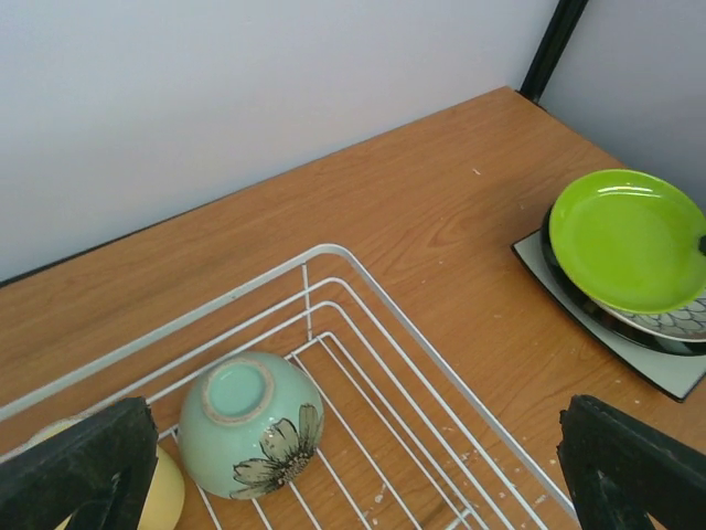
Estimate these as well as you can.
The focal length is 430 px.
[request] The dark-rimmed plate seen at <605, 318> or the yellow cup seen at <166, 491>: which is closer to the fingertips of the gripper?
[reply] yellow cup
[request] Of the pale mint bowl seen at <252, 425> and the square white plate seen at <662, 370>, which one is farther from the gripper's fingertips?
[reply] square white plate
